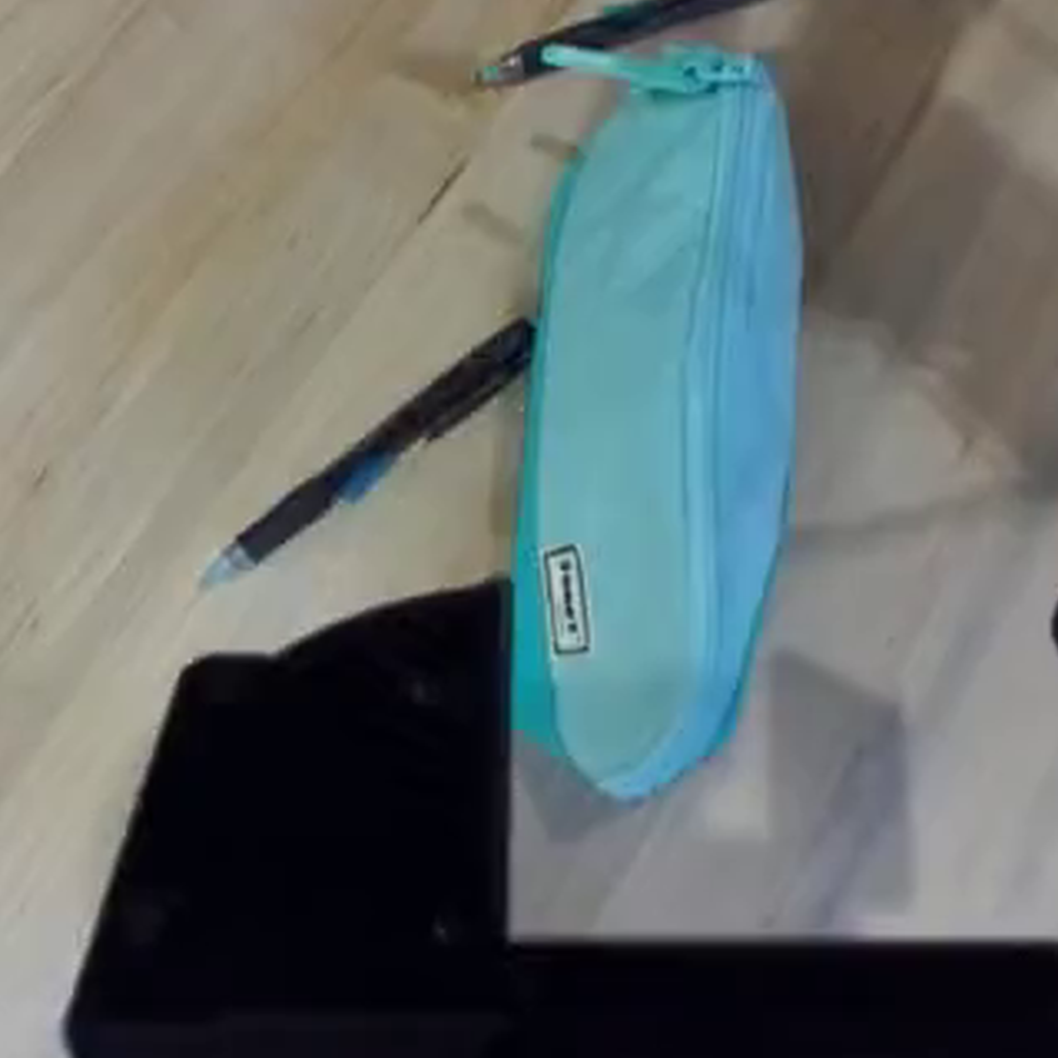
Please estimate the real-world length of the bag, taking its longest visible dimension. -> 22.6 cm
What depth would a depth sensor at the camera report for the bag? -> 33.5 cm
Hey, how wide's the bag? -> 8.0 cm
